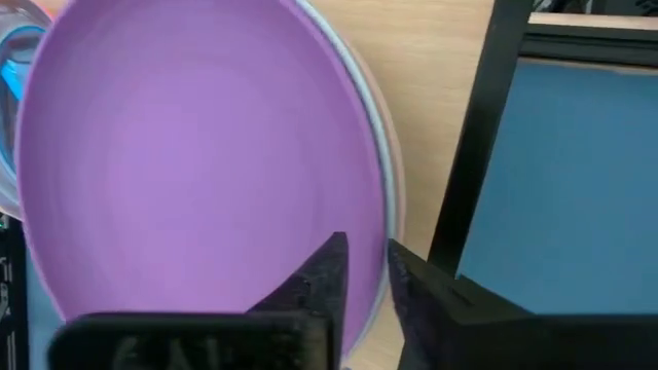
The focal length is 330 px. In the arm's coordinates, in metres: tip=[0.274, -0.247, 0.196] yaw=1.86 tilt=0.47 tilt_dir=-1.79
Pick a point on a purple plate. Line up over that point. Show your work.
Purple plate: at (197, 153)
Where the gripper would land: (436, 181)
Gap right in the image ≈ -0.102 m
Gap up in the image ≈ 0.027 m
Image right, in the arm's axes = (cos(yaw), sin(yaw)) = (cos(1.86), sin(1.86)) = (-0.285, 0.958)
Image up, in the arm's axes = (-sin(yaw), cos(yaw)) = (-0.958, -0.285)
Move = gap right × image right + gap up × image up = -0.102 × (-0.285, 0.958) + 0.027 × (-0.958, -0.285) = (0.003, -0.105) m
New position = tip + move = (0.274, -0.247) + (0.003, -0.105) = (0.277, -0.352) m
Length of the move = √(0.003² + (-0.105)²) = 0.105 m
Lined up to begin with (within 0.02 m)? 0.105 ≥ 0.02, so no
